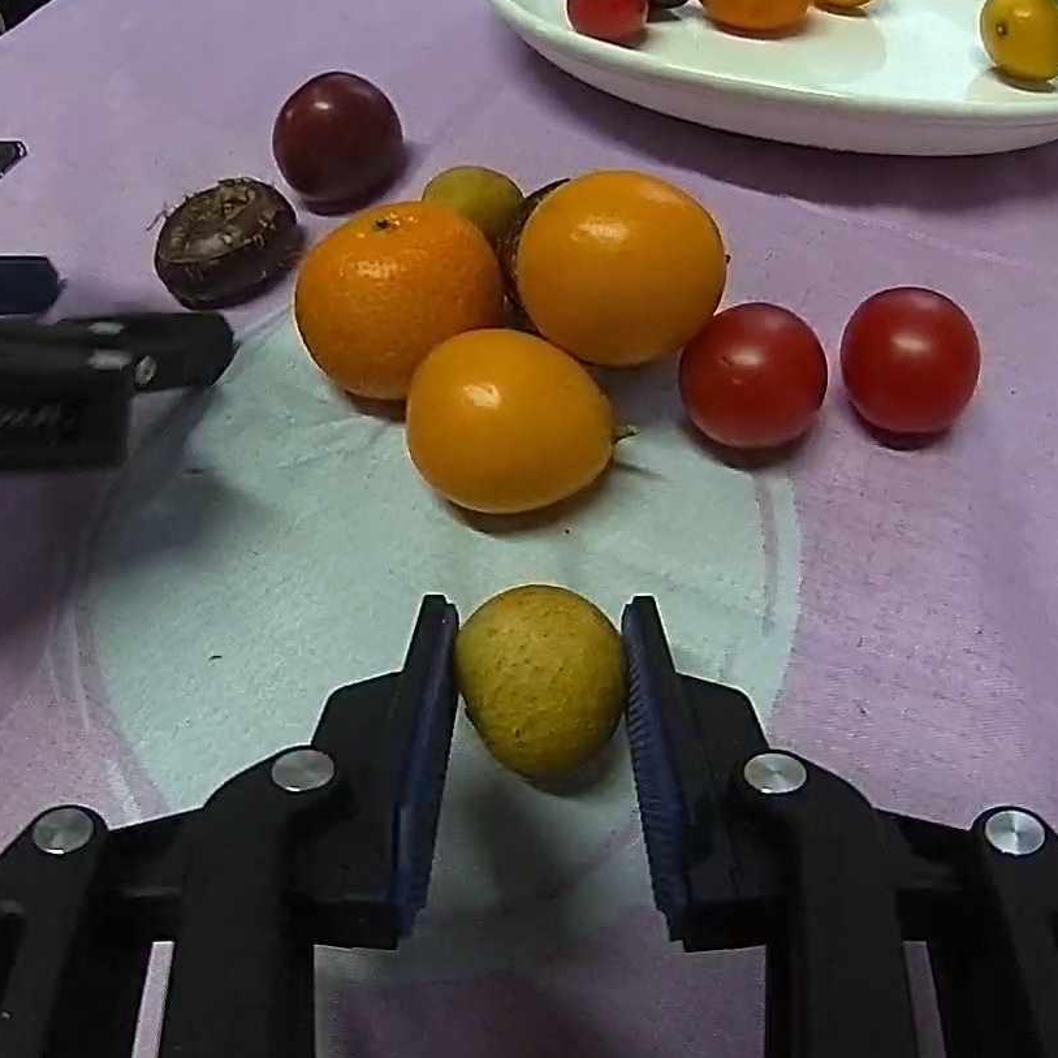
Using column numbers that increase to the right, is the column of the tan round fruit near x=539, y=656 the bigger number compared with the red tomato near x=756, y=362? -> No
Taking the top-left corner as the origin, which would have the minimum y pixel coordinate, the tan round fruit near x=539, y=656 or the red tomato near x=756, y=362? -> The red tomato
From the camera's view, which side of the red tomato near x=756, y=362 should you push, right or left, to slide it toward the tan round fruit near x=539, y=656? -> Right
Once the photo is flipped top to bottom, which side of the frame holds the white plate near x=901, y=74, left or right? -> Right
